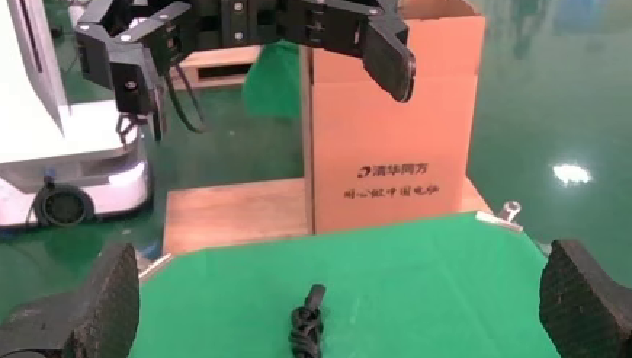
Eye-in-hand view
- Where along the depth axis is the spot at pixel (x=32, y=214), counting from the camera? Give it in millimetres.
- Roughly 2266 millimetres.
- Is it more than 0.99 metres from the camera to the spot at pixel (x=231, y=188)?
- Yes
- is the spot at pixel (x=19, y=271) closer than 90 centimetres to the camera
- No
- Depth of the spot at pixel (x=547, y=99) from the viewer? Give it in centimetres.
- About 287.8 centimetres from the camera.
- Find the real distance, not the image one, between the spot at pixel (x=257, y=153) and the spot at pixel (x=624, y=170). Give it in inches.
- About 56.8 inches.
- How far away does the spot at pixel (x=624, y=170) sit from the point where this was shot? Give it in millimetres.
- 2356 millimetres, roughly.
